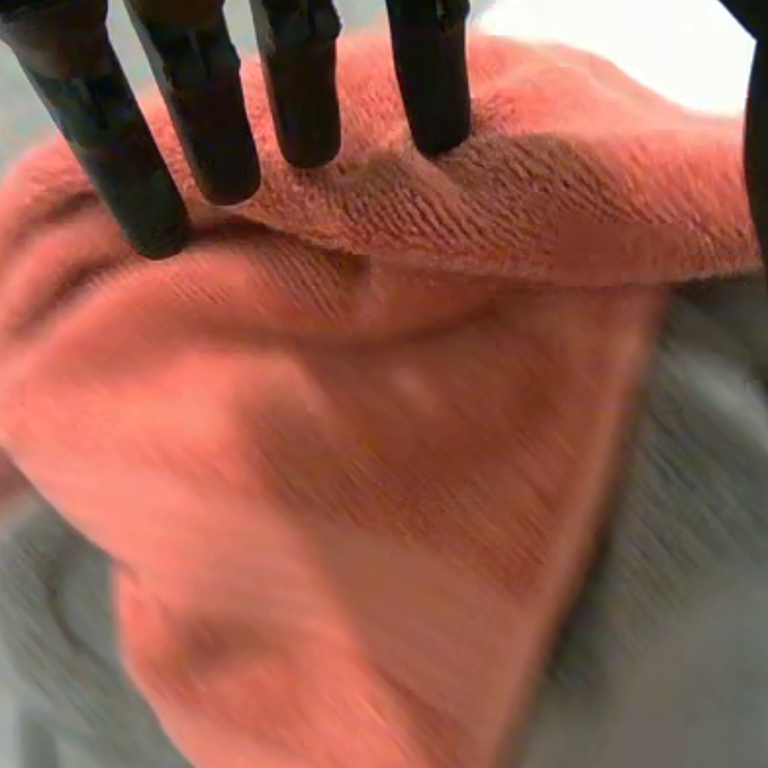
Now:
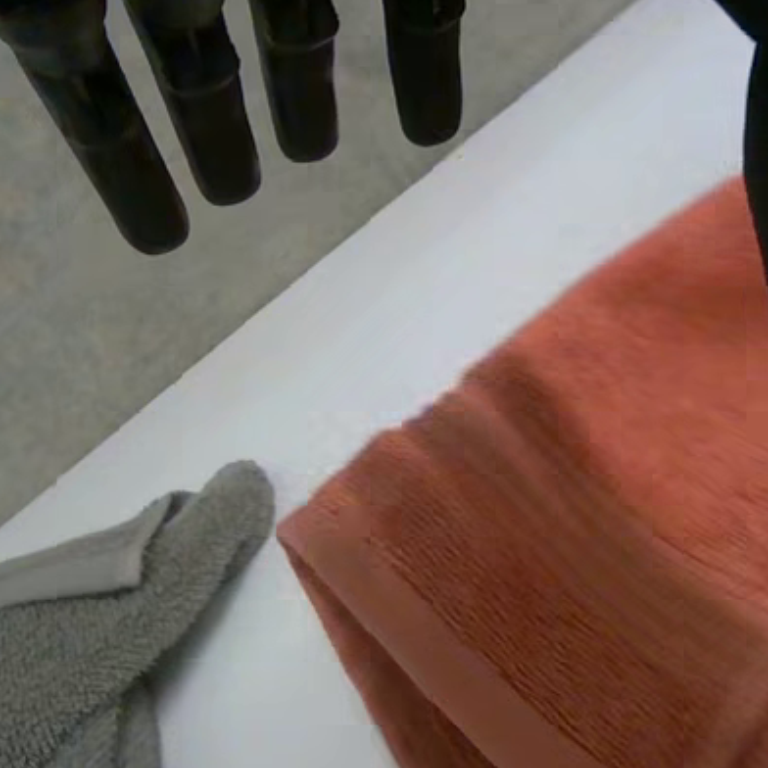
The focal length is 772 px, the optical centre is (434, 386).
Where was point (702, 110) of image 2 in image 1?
out of view
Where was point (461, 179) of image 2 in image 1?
out of view
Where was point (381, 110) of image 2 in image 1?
out of view
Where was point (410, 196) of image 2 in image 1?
out of view
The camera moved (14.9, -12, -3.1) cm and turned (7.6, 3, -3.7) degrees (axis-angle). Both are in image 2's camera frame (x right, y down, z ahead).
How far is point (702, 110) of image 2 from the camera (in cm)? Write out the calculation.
Match in image 1: out of view, so can't triangulate
Depth by eye: about 44.1 cm
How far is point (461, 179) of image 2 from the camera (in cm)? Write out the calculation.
Match in image 1: out of view, so can't triangulate
Depth by eye: about 61.6 cm
